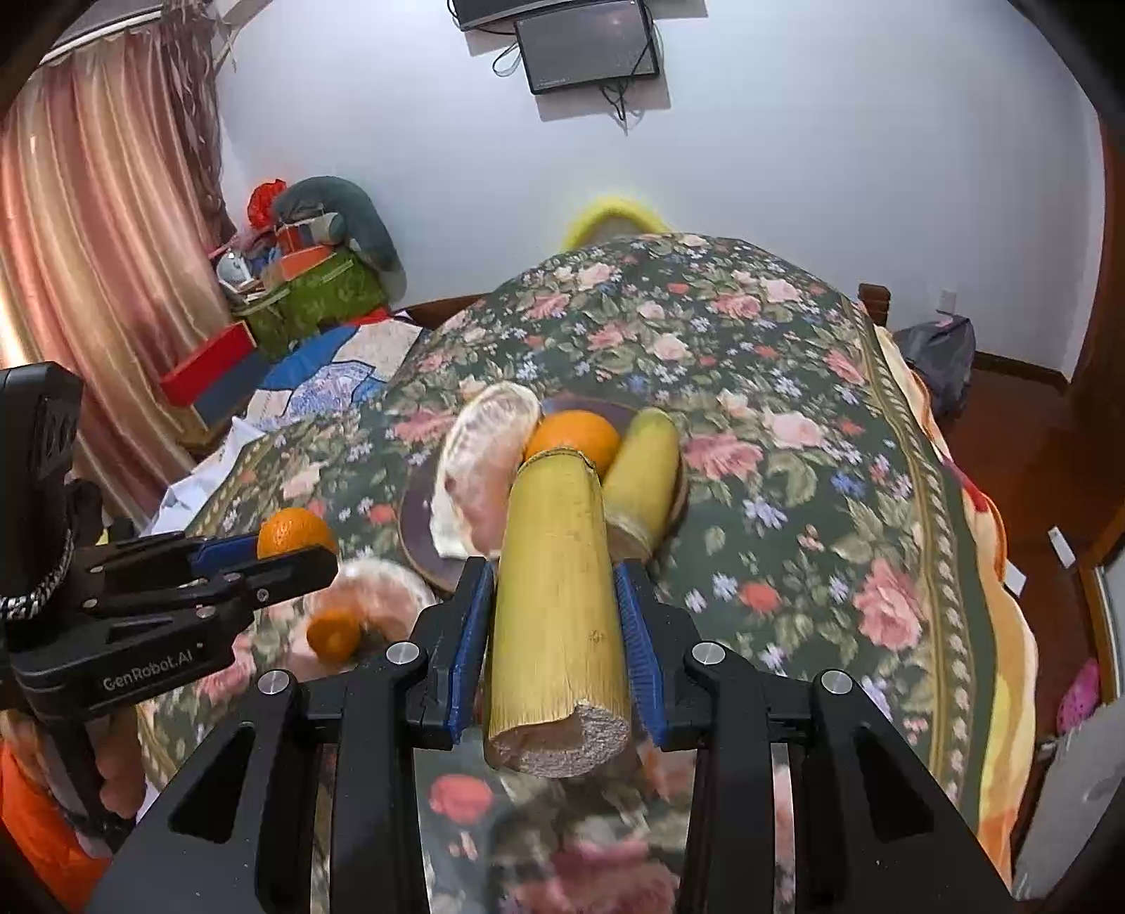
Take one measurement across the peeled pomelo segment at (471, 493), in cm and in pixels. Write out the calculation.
Real size: about 11.5 cm
Edges: (453, 558), (505, 382)
Size in pixels = sqrt((505 - 453)^2 + (558 - 382)^2) = 184 px
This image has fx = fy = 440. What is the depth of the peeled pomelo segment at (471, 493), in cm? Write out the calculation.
Distance from the camera = focal length * real size / size in pixels = 440 * 11.5 / 184 = 27.5 cm
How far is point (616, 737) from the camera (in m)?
0.082
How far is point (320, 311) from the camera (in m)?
1.367
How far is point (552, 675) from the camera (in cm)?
8.3
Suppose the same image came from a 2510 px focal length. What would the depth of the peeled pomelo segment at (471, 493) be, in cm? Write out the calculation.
Distance from the camera = focal length * real size / size in pixels = 2510 * 11.5 / 184 = 156.9 cm
